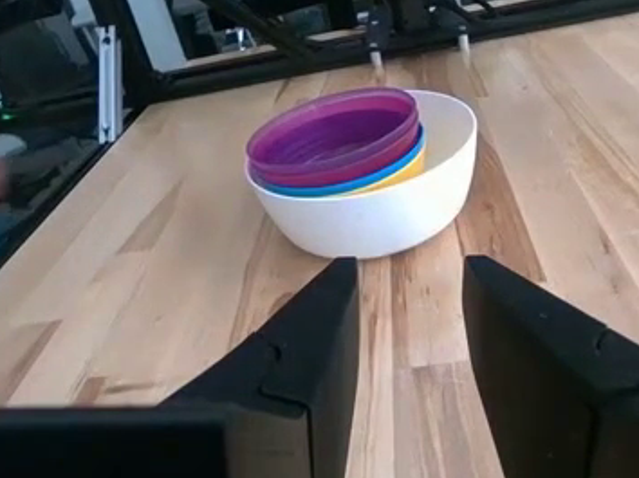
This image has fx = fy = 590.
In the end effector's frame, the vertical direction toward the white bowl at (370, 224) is down.
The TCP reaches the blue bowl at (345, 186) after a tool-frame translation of 1.8 cm to the left, 7.0 cm down and 22.7 cm forward.
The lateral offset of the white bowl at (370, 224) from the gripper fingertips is 0.3 cm to the left.
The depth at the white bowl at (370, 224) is 34.4 cm.
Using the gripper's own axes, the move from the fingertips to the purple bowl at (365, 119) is 0.6 cm to the left, 5.8 cm down and 33.5 cm forward.
